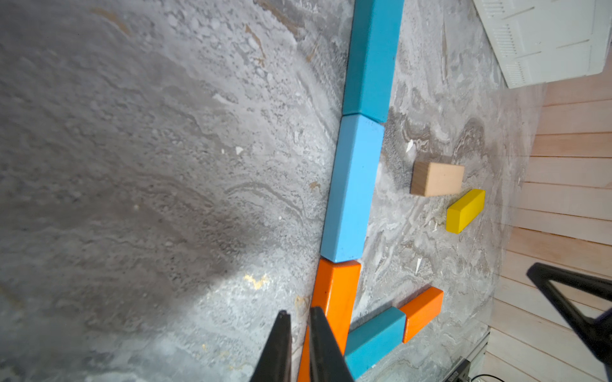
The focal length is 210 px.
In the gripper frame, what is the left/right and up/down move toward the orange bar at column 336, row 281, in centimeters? Right: 2.3 centimeters; down: 2.0 centimeters
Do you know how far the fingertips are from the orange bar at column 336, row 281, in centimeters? Roughly 4.8 centimeters
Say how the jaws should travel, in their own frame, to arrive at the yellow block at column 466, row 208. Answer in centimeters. Right: 20.7 centimeters; down: 4.6 centimeters; forward: 16.8 centimeters
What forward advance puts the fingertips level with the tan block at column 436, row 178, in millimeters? Roughly 125 millimeters
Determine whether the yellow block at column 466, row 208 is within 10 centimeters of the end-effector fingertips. No
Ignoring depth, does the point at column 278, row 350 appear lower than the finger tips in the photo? Yes
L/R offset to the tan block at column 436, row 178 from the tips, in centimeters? Right: 12.9 centimeters
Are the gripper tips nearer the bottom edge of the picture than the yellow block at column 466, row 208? Yes
